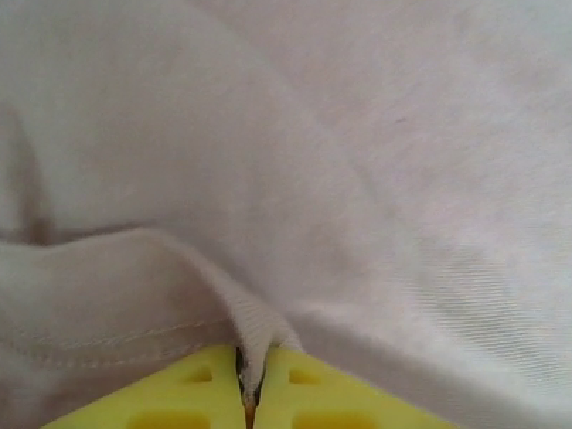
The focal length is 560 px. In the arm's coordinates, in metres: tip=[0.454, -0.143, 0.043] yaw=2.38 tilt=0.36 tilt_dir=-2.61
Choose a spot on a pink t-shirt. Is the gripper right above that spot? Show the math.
Pink t-shirt: at (412, 87)
Spot straight below the gripper: (244, 345)
Gap right in the picture ≈ 0.035 m
Gap up in the picture ≈ 0.050 m
Picture right, in the arm's axes = (cos(yaw), sin(yaw)) = (cos(2.38), sin(2.38)) = (-0.724, 0.690)
Picture up, in the arm's axes = (-sin(yaw), cos(yaw)) = (-0.690, -0.724)
Move = gap right × picture right + gap up × picture up = 0.035 × (-0.724, 0.690) + 0.050 × (-0.690, -0.724) = (-0.060, -0.012) m
New position = tip + move = (0.454, -0.143) + (-0.060, -0.012) = (0.394, -0.155) m
Length of the move = √((-0.060)² + (-0.012)²) = 0.061 m
Lined up (within 0.02 m)? 0.061 ≥ 0.02, so no
